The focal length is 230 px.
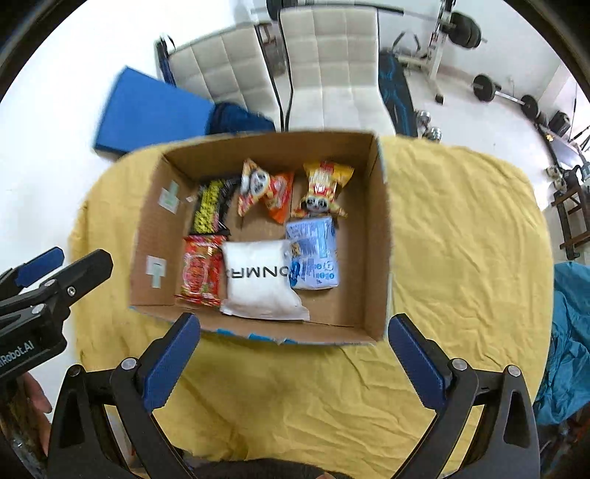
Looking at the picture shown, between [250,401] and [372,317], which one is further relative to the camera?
[250,401]

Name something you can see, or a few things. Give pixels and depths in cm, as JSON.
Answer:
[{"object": "blue mat", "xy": [151, 111], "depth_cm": 51.0}]

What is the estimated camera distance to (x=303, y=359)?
0.297m

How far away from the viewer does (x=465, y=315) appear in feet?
0.890

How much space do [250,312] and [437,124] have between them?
162.3cm

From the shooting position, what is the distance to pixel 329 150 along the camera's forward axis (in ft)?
0.955

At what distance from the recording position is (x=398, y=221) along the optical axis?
324mm

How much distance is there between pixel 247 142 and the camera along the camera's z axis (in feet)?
0.955

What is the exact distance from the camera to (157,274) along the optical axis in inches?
12.31

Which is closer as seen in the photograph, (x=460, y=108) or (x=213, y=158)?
(x=213, y=158)

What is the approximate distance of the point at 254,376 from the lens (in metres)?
0.298

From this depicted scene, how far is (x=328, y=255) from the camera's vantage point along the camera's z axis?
0.283 metres

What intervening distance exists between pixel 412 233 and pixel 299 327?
0.722 ft

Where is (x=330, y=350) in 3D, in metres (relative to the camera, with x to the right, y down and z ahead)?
(0.054, 0.142, 0.295)

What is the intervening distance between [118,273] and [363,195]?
1.595ft

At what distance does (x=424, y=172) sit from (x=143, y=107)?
2.521 feet

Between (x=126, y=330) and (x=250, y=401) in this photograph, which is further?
(x=126, y=330)

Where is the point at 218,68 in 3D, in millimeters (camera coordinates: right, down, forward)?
(-275, -673, 609)
